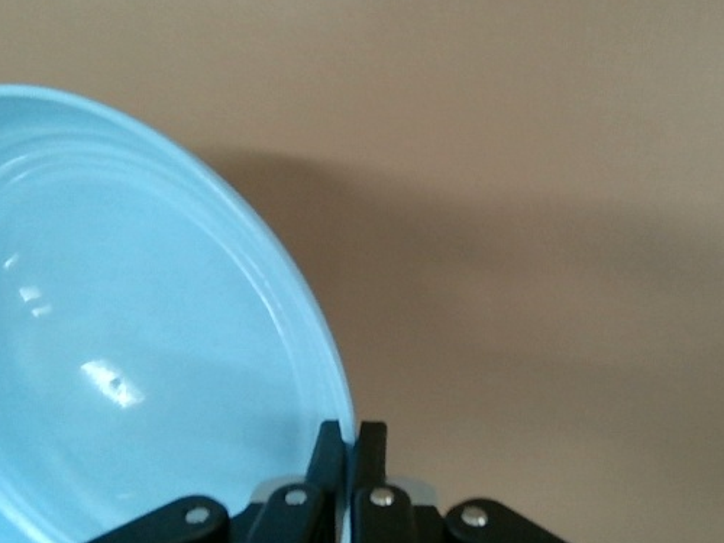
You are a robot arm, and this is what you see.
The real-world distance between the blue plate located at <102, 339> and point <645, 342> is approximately 23.8 cm.
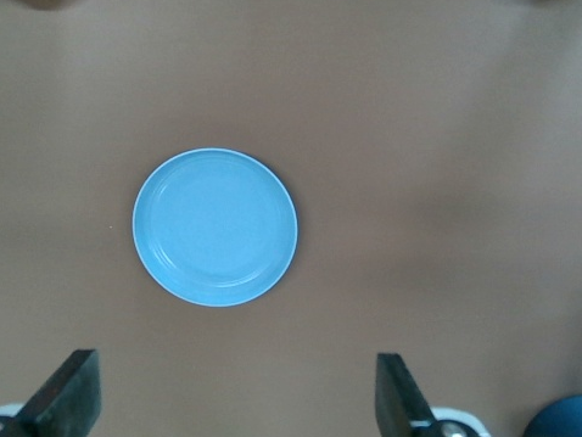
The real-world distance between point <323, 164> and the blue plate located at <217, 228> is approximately 15.1 cm.
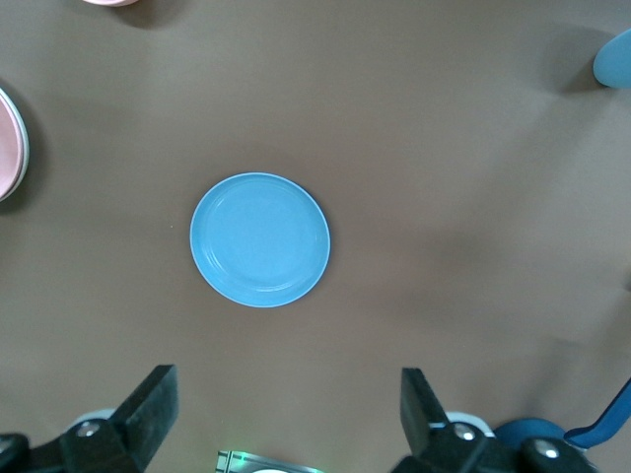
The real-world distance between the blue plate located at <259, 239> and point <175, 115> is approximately 20.5 cm.
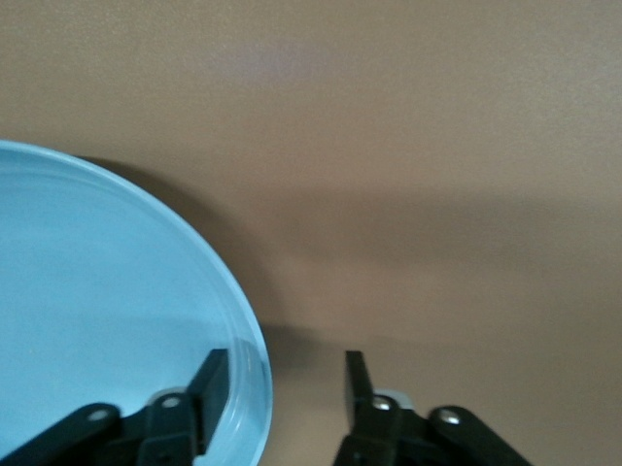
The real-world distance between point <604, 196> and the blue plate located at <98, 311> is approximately 22.7 cm.
